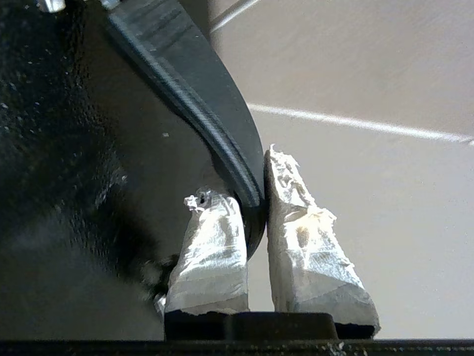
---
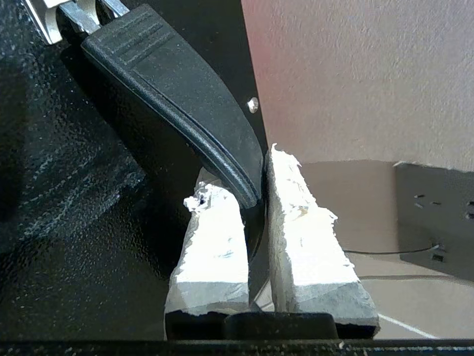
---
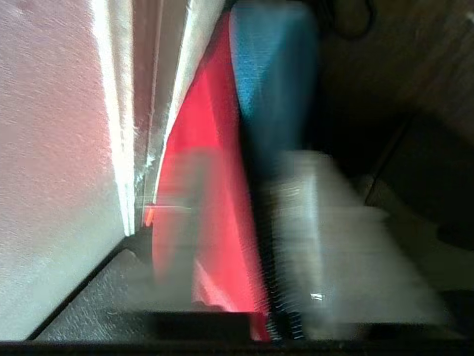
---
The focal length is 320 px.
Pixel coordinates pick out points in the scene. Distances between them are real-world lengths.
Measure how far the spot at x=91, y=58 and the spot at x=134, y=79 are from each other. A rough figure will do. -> Roughly 2 inches
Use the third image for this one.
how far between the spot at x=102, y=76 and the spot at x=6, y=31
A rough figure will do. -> Roughly 3 inches
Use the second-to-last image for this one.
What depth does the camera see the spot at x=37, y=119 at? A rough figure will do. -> Roughly 4 inches
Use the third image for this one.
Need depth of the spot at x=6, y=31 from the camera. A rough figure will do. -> Roughly 6 inches
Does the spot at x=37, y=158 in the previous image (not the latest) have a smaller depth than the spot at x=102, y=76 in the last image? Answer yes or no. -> Yes
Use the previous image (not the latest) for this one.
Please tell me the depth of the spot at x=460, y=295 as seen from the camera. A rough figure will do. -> Roughly 17 inches
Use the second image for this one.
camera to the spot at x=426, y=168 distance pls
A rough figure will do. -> Roughly 13 inches
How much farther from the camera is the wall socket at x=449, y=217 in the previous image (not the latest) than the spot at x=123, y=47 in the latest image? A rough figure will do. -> 5 inches
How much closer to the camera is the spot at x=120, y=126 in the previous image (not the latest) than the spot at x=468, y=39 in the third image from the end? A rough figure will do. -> 5 inches
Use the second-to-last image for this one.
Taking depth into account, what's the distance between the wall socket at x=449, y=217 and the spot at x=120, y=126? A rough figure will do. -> Roughly 14 inches
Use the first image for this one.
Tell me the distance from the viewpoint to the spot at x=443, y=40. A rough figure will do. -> Roughly 10 inches
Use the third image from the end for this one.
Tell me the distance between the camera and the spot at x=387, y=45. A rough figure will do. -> Roughly 11 inches
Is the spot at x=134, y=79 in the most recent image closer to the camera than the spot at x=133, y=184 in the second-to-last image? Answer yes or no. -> No
